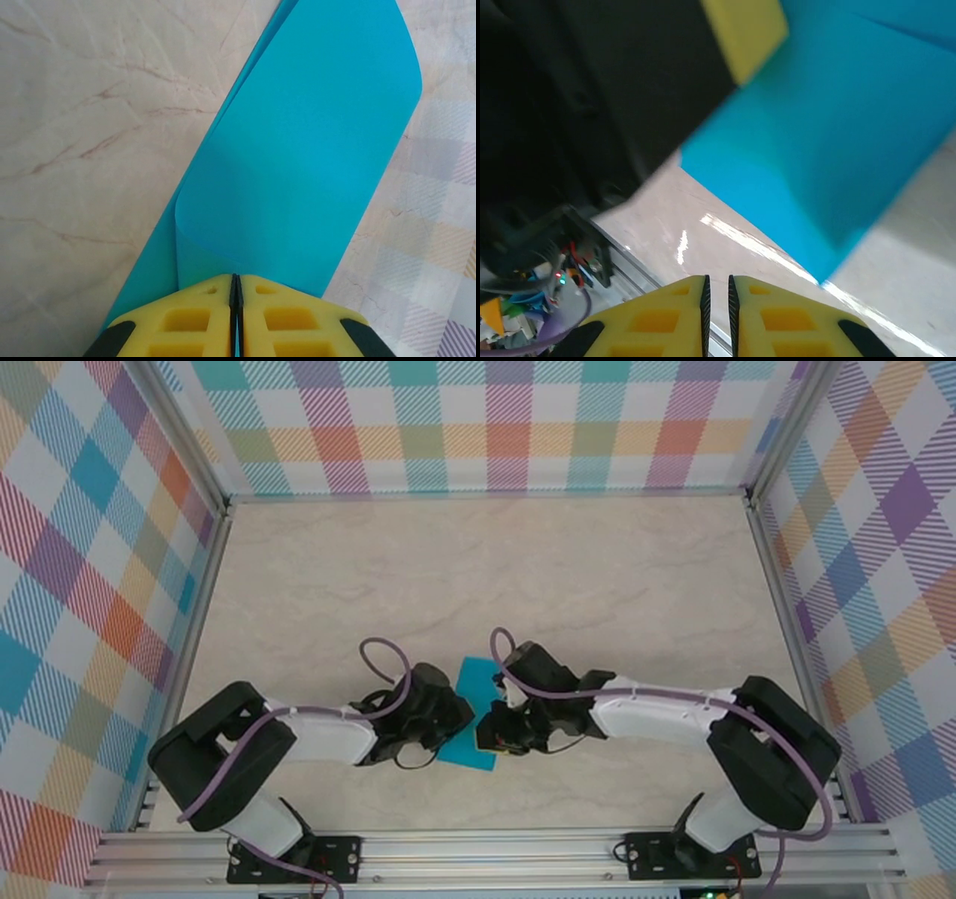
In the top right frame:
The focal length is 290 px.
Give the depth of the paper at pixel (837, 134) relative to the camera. ~0.102 m
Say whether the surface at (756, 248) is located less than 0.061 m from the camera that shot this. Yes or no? no
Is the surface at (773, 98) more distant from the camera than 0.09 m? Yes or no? yes
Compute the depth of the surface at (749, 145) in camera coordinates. ~0.129 m
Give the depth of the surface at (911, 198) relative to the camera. ~0.093 m
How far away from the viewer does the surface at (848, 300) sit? ~0.123 m
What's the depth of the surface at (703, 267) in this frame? ~0.189 m
